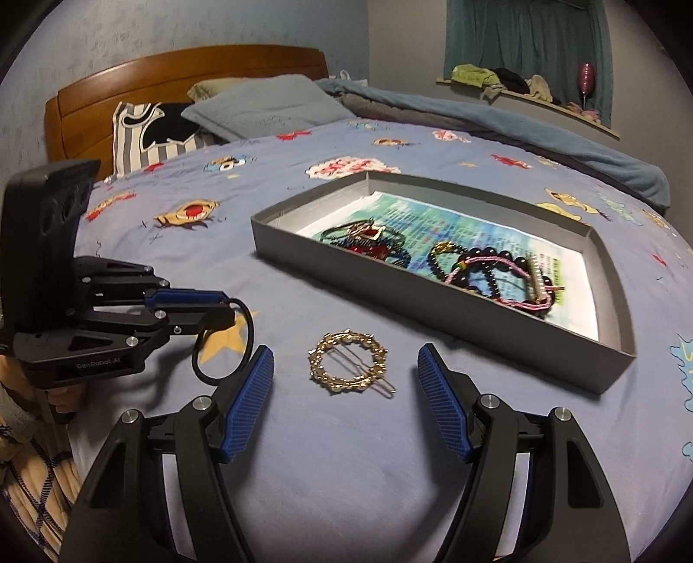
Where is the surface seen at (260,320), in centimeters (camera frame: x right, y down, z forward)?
(-5.3, 2.3, 16.5)

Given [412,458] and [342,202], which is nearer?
[412,458]

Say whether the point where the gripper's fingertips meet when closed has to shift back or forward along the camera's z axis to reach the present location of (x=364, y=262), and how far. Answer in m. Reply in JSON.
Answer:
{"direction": "forward", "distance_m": 0.024}

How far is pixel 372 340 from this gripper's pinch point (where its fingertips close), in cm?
2.1

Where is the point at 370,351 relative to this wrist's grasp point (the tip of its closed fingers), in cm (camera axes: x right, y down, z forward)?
(1.4, -0.1, 0.9)

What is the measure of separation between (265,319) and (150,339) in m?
0.075

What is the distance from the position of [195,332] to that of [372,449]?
0.115 m

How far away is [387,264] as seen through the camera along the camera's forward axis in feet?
0.470

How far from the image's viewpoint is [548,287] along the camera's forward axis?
147 mm

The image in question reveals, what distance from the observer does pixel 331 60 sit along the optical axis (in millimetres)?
1494

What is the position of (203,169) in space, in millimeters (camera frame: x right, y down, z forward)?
(-324, -266, 521)

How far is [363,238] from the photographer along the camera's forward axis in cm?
22.6

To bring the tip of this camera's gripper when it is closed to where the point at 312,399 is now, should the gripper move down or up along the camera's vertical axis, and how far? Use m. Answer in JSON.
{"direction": "down", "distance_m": 0.019}

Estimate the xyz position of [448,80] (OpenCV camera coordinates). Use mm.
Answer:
(867, -1672, 1585)

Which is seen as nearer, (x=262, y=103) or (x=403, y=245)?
(x=403, y=245)

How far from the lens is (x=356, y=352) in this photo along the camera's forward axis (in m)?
0.139

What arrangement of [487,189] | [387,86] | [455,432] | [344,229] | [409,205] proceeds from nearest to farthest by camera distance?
[455,432]
[344,229]
[409,205]
[487,189]
[387,86]

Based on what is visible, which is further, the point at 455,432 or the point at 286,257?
the point at 286,257

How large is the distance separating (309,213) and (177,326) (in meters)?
0.183

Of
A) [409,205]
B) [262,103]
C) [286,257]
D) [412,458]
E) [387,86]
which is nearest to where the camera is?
[412,458]

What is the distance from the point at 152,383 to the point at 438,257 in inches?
9.25

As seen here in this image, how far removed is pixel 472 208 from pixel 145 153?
1.012m

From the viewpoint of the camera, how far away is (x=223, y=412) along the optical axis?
0.071 meters

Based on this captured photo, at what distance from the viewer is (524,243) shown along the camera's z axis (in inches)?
8.74

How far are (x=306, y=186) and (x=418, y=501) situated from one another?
1.250ft

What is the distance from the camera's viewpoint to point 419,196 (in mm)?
302

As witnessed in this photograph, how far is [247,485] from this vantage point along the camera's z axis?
3.44 inches
